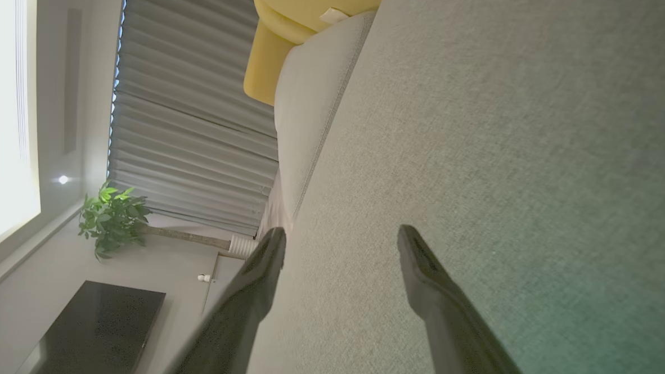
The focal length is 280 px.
**Estimate the camera's range to the spot at 184,330. Give it in m. Answer in JSON.**
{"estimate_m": 2.58}

**What's the depth of the potted plant at pixel 111,218 in this frame? Give it in m. Answer in JSON.**
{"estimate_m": 2.98}

**Now find how far the potted plant at pixel 111,218 is from the dark tabletop at pixel 95,330. Give it in m. Answer in JSON.**
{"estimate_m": 1.25}

